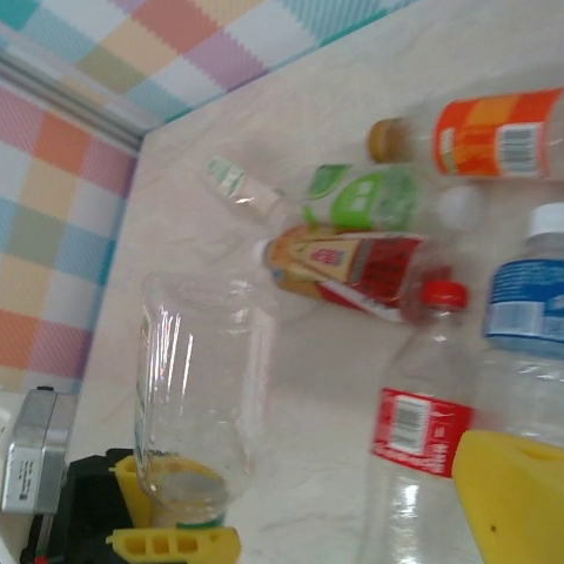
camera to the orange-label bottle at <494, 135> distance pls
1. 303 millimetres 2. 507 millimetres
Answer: 1
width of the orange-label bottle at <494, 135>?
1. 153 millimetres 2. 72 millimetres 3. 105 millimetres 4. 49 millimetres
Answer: 2
